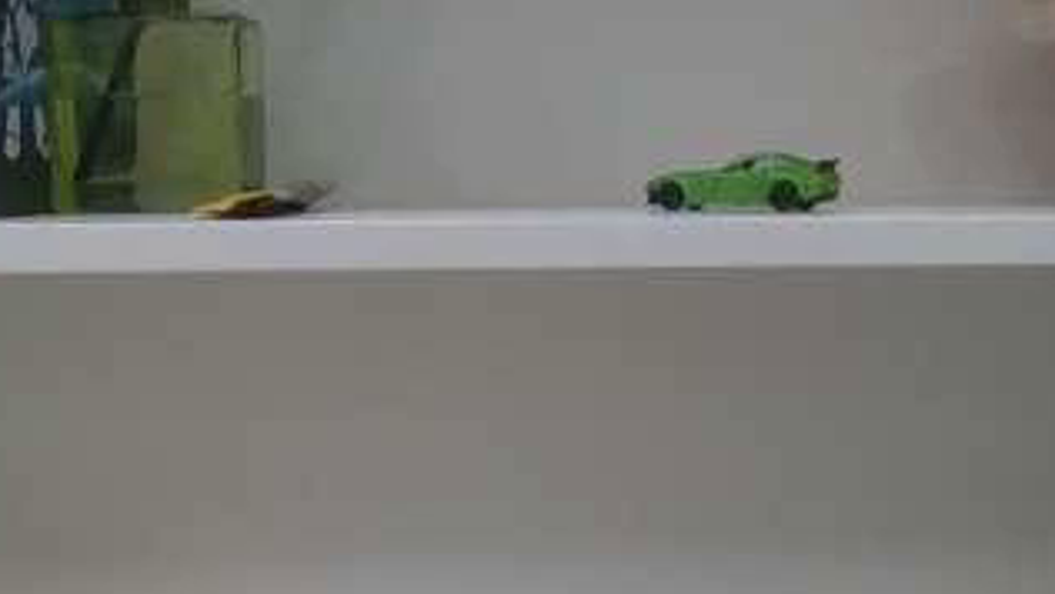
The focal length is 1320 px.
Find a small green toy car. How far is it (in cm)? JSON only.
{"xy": [779, 181], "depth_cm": 53.9}
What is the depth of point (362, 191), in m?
0.717
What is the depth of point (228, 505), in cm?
74.1
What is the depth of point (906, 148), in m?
0.718
